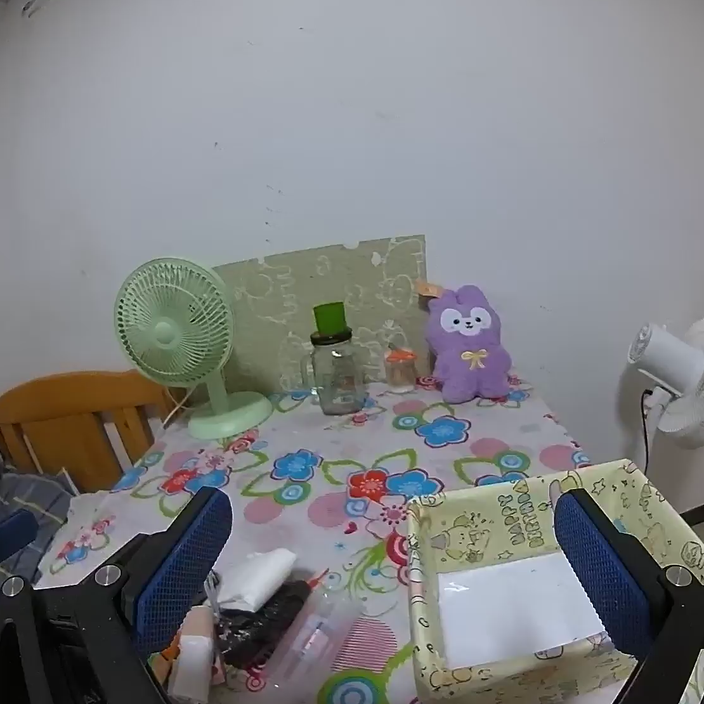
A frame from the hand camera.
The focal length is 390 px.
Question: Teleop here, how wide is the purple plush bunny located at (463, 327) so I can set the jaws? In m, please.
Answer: 0.120

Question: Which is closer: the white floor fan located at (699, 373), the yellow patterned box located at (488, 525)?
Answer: yellow patterned box

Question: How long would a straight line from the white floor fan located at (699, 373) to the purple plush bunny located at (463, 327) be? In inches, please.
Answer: 19.5

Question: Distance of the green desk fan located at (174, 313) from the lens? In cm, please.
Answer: 52.0

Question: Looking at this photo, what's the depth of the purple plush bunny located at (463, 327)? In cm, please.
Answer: 67.1

